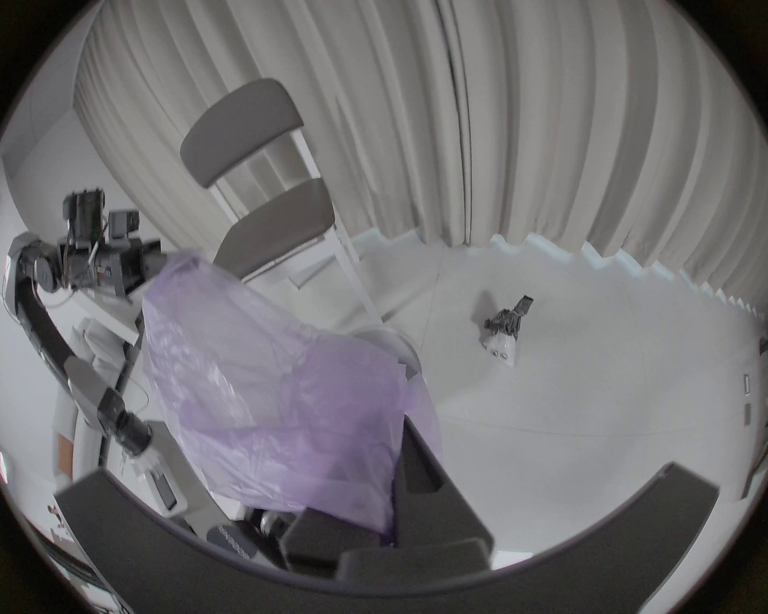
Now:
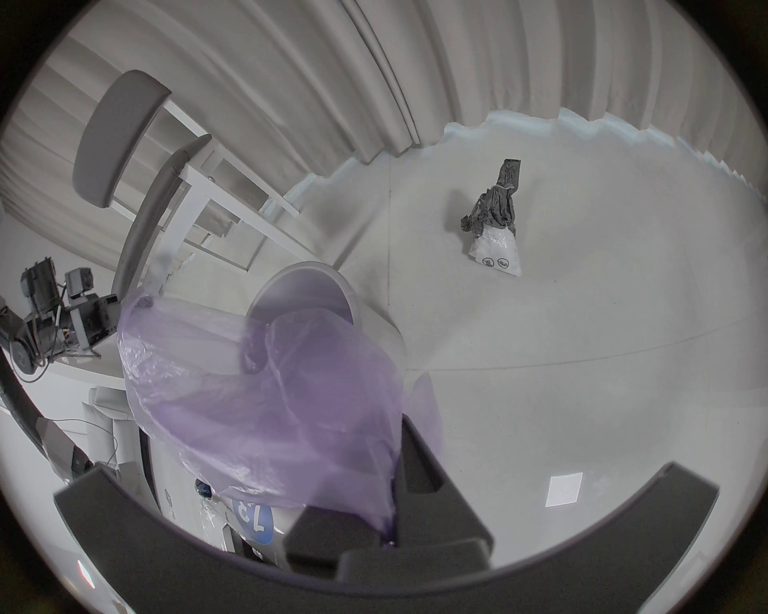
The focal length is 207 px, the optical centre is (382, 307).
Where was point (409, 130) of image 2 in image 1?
[466, 231]
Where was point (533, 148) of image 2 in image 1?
[550, 273]
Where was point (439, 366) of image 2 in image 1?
[443, 413]
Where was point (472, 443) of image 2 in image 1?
[453, 471]
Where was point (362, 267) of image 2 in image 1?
[404, 326]
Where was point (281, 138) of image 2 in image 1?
[366, 196]
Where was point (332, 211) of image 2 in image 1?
[389, 272]
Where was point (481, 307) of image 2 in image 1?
[481, 380]
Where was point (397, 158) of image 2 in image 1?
[449, 248]
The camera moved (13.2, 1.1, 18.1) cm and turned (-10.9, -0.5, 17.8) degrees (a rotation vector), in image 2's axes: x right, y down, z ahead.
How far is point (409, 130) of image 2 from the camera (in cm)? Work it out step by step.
In image 1: (466, 231)
Lens distortion: too large to triangulate
Depth by eye ~ 51.1 cm
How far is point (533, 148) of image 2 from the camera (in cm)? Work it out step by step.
In image 1: (550, 273)
Lens distortion: too large to triangulate
Depth by eye ~ 42.2 cm
